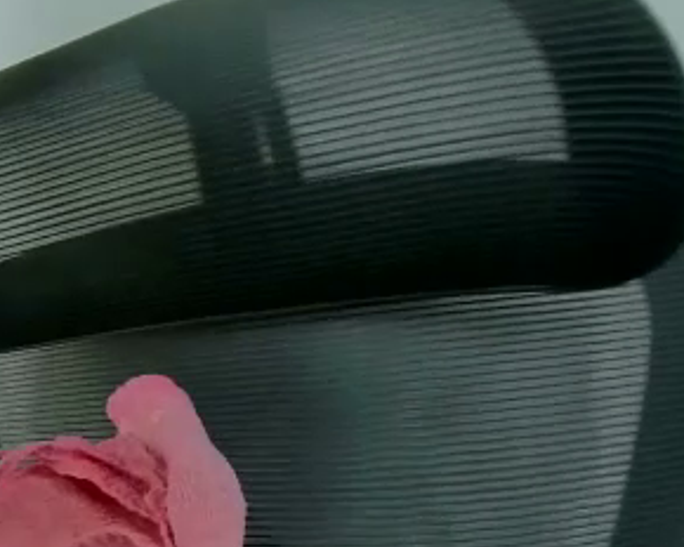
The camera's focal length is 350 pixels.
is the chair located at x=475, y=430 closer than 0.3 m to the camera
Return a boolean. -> True
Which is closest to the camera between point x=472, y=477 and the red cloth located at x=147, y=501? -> The red cloth located at x=147, y=501.
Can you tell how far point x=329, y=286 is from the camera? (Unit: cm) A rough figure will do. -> 16 cm.
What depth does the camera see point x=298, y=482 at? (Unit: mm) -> 151 mm.
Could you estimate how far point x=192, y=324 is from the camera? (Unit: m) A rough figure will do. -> 0.17 m.
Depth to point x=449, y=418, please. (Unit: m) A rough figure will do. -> 0.16 m.
